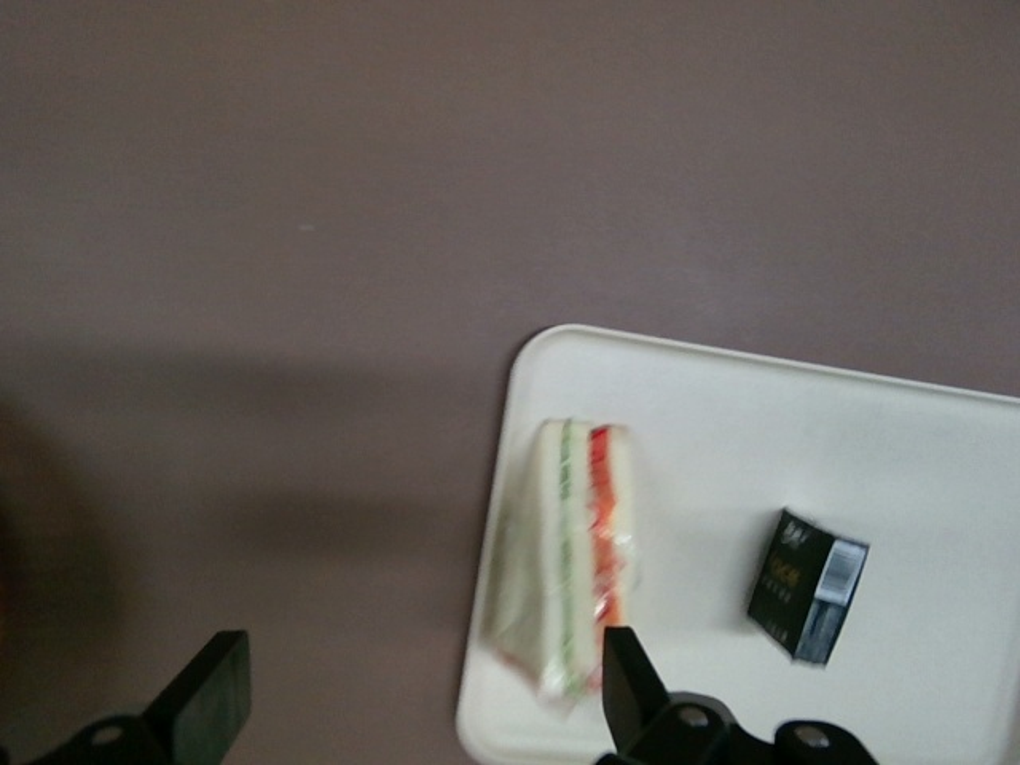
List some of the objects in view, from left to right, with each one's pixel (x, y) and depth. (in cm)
wrapped sandwich: [563, 560]; 30.0 cm
small black box: [804, 592]; 34.0 cm
white tray: [925, 668]; 40.2 cm

